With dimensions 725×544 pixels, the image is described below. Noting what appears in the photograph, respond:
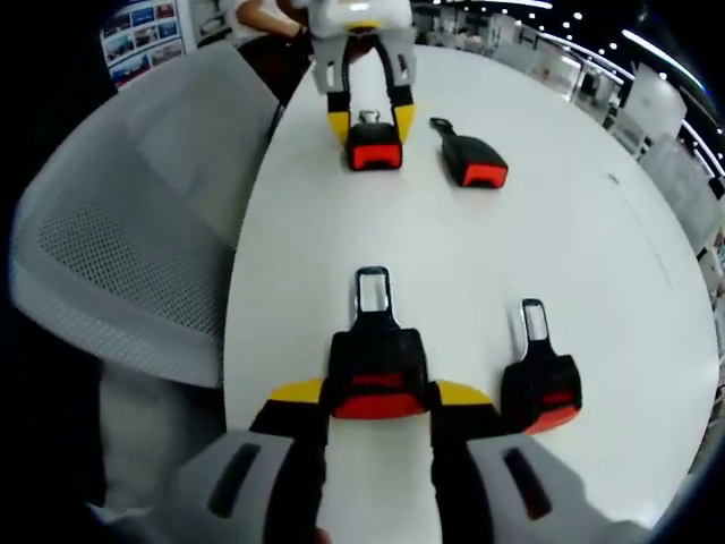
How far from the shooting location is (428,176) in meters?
0.21

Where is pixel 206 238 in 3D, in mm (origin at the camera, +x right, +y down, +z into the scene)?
(-149, -36, 180)

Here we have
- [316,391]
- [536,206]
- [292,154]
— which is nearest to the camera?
[316,391]

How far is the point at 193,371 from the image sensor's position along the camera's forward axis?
4.58 inches

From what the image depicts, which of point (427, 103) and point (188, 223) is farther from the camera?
point (427, 103)

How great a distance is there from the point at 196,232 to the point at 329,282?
0.438ft

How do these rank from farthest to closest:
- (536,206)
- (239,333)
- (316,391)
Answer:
(536,206) > (239,333) > (316,391)

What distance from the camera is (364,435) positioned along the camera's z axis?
0.11 meters

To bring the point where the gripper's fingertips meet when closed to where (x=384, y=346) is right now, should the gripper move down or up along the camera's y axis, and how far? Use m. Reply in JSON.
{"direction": "up", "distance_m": 0.027}

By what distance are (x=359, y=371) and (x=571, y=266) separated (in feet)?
0.67

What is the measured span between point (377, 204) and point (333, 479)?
7.86 inches

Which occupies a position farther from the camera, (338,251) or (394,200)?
(394,200)

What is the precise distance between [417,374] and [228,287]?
0.18 metres

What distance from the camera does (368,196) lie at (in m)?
0.20

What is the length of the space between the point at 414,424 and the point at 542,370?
0.08m

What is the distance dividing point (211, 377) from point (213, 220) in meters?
0.15

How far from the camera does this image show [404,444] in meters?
0.11

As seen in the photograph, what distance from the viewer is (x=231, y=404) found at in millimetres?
118

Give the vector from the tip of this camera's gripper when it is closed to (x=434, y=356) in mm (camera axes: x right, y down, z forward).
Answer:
(34, -15, 8)

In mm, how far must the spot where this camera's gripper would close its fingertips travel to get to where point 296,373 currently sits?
48

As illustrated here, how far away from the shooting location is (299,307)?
150 millimetres

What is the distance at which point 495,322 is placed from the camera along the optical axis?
141mm

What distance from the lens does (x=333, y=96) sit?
0.18m

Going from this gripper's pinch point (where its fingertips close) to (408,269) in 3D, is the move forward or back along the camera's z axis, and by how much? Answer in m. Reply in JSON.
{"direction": "forward", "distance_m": 0.036}

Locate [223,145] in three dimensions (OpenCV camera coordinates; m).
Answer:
(-0.172, -0.156, 0.211)

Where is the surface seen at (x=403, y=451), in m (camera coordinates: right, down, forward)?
(0.019, 0.096, 0.107)

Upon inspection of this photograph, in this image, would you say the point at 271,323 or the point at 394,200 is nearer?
the point at 271,323
